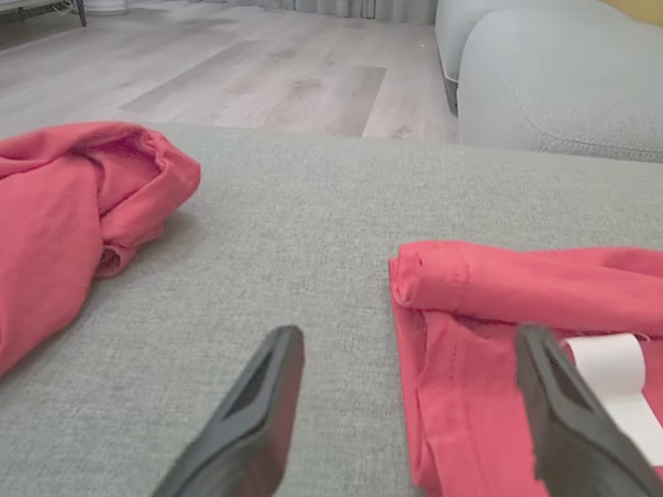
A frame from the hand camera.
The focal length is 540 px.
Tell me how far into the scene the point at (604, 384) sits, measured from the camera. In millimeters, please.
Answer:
~178 millimeters
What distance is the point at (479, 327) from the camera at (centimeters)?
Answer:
~20.0 centimeters
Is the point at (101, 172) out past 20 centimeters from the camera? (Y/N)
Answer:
Y
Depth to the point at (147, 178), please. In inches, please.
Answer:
~10.8 inches
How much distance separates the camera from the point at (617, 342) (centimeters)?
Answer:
~18.4 centimeters
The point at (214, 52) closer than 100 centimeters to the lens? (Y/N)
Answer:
N
